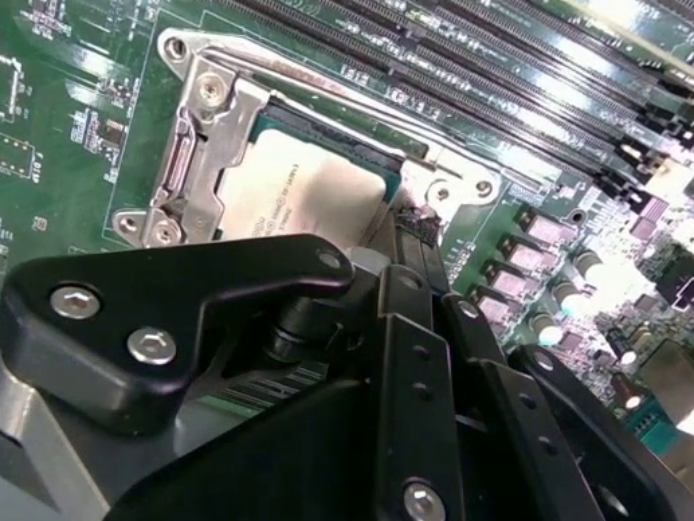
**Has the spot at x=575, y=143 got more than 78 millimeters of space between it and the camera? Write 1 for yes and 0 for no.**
1

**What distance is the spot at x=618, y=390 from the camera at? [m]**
0.190 meters

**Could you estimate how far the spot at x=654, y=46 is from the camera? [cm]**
13.8 centimeters

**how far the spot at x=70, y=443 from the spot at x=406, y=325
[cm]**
5.7 centimeters

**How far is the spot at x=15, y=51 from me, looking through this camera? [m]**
0.144 meters

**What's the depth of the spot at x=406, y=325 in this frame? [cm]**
9.9 centimeters

